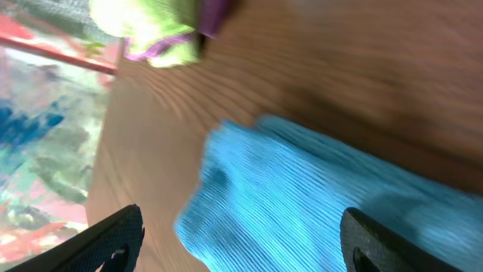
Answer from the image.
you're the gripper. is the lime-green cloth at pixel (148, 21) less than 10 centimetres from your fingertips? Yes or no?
No.
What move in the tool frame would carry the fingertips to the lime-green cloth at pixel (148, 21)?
9.3 centimetres left, 7.3 centimetres up, 19.7 centimetres forward.
